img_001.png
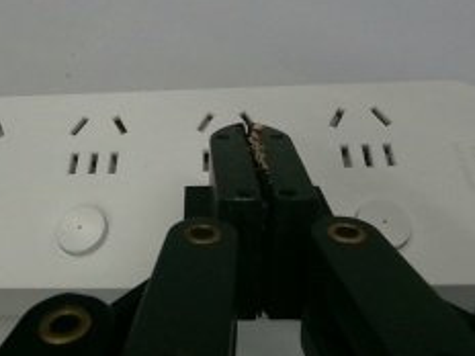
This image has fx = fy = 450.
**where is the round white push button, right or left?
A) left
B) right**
A) left

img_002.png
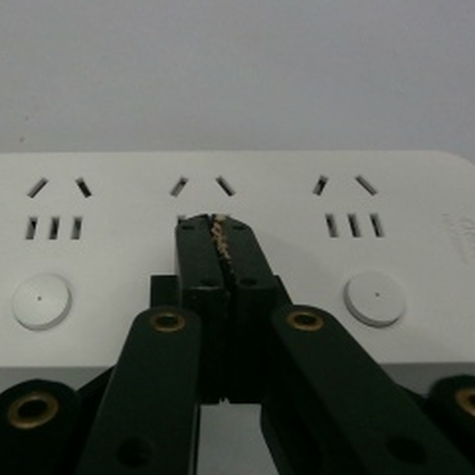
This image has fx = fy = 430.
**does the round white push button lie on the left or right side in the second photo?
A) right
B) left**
A) right

